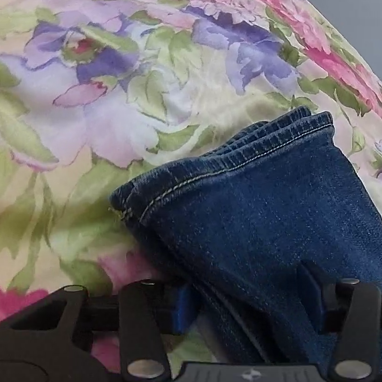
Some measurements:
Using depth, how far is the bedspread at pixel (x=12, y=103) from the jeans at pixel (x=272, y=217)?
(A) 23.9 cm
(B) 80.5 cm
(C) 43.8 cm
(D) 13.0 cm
D
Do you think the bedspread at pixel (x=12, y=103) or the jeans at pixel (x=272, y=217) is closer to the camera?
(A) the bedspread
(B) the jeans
A
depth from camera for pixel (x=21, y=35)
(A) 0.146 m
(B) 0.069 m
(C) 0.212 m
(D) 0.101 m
A
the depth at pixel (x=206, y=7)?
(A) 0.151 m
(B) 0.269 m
B
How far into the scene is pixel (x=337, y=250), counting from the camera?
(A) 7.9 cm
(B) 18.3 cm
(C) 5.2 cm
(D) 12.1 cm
B
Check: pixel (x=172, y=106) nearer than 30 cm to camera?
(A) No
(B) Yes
B
